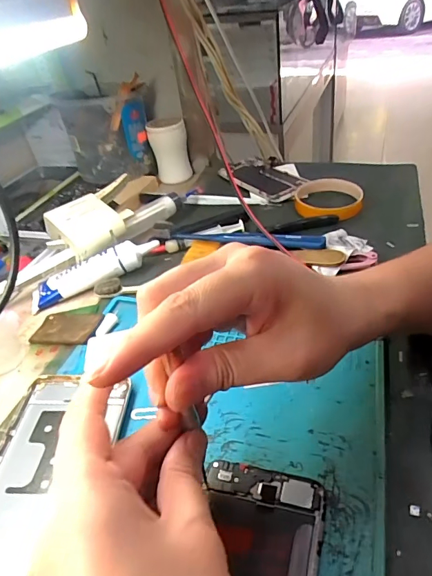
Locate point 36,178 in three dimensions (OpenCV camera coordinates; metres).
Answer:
(-0.288, -0.178, 0.695)

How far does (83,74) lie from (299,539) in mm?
610

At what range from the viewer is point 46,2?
41.5 centimetres

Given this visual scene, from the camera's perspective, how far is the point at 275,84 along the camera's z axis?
1.117 meters

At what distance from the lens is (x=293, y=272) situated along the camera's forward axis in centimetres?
19.3

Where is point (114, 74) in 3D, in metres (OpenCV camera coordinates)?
(-0.154, -0.329, 0.652)

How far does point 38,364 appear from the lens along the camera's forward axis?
35.8 cm

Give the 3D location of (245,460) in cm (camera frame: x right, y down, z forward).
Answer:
(1.9, 10.9, 26.4)

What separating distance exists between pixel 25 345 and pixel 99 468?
0.821 ft

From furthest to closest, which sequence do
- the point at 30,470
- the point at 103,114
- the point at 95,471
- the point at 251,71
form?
the point at 251,71 → the point at 103,114 → the point at 30,470 → the point at 95,471

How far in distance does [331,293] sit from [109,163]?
459 mm

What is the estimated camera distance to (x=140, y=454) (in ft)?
0.648

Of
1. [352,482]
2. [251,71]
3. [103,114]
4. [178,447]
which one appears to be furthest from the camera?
[251,71]

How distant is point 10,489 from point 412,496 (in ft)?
0.784

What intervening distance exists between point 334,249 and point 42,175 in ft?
1.686

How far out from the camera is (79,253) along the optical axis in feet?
1.448

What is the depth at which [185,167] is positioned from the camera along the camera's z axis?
63.3 cm

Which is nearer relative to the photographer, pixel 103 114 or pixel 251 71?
pixel 103 114

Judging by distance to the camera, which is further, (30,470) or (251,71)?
(251,71)

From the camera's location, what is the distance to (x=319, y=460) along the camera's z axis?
25.6cm

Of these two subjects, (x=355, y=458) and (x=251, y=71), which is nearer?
(x=355, y=458)

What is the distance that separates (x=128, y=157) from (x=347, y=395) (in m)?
0.451

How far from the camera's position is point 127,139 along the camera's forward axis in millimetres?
576
